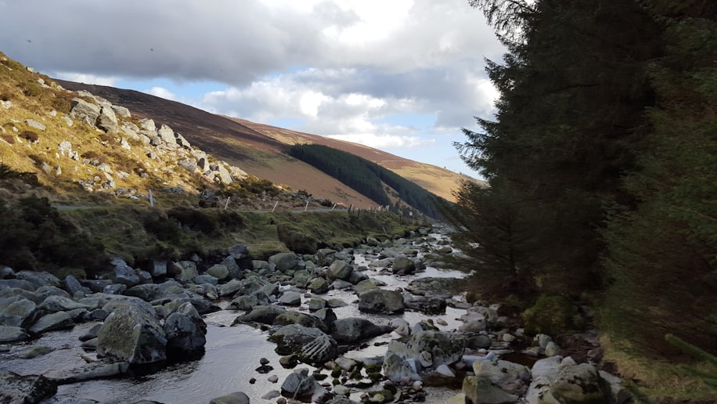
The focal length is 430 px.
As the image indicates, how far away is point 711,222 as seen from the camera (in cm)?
484

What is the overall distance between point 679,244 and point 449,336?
6.31 metres

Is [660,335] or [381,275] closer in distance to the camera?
[660,335]

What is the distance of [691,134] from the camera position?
6.24m

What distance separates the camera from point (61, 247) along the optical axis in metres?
19.7

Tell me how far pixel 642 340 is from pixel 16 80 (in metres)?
57.8

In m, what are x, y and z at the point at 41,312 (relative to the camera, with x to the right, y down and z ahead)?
(-10.12, 3.53, 13.77)

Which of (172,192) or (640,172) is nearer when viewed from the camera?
(640,172)

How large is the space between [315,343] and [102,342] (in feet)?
18.0

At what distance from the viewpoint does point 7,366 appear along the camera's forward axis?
32.8 ft

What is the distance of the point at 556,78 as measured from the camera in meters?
12.5

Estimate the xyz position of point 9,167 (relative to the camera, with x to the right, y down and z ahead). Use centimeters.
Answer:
(-2283, -222, 2814)

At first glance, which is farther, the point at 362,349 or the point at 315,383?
the point at 362,349

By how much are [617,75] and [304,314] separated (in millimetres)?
11143

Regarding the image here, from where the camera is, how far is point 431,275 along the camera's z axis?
93.0ft

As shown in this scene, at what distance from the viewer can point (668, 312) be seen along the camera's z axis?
21.5 ft

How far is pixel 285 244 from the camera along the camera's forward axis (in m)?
37.1

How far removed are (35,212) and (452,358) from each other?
67.1 ft

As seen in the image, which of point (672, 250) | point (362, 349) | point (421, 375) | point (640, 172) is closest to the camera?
point (672, 250)

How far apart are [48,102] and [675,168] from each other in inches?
2176

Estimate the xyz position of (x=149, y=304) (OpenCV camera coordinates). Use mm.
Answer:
(-7045, 3436, 14569)

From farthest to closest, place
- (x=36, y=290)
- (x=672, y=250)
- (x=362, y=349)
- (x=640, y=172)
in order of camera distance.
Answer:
(x=36, y=290), (x=362, y=349), (x=640, y=172), (x=672, y=250)

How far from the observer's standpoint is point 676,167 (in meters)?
6.96
